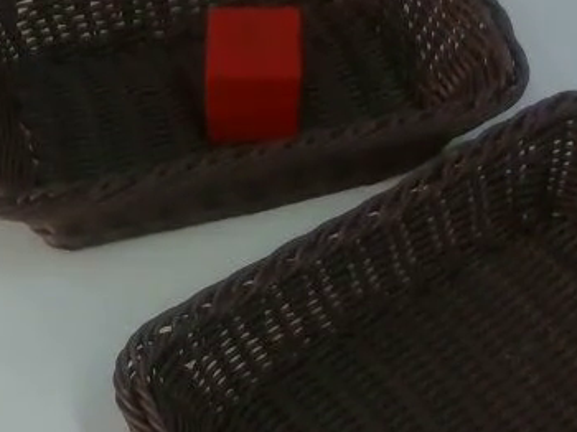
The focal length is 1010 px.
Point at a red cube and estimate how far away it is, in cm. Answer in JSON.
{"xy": [253, 40], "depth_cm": 53.2}
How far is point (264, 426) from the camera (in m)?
0.476
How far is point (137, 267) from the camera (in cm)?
54.9
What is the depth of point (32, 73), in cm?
61.0
